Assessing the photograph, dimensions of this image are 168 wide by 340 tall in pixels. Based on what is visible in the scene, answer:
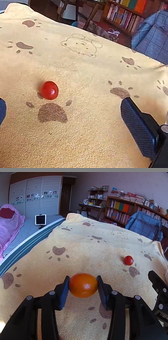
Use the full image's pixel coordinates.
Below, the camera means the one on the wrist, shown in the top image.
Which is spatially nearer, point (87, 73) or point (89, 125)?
point (89, 125)

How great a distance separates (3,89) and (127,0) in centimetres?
185.9

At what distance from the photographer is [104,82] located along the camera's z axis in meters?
0.30

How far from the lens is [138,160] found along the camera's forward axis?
191 millimetres

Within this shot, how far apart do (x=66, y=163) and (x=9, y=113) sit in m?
0.10

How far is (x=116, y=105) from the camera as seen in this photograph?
0.26m

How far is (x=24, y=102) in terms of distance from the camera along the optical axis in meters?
0.21

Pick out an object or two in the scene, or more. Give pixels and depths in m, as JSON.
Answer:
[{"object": "bookshelf", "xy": [145, 4], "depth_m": 1.348}, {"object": "small red tomato", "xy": [50, 90], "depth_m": 0.219}, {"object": "blue cloth", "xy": [167, 39], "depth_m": 0.994}]

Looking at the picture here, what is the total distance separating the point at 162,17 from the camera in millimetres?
990

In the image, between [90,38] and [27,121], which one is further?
[90,38]

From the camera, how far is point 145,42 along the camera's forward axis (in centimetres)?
115.9

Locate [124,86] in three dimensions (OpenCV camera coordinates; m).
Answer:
(0.089, 0.008, 0.311)

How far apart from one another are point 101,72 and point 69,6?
2955mm

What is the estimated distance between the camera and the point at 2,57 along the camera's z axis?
0.832 feet

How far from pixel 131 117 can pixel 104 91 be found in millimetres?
180

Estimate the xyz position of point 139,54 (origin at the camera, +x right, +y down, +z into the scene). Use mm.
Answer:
(193, -93, 459)

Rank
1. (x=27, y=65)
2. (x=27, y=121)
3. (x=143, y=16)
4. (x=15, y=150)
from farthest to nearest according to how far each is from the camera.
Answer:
1. (x=143, y=16)
2. (x=27, y=65)
3. (x=27, y=121)
4. (x=15, y=150)

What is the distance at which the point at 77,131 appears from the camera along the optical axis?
20.3 centimetres
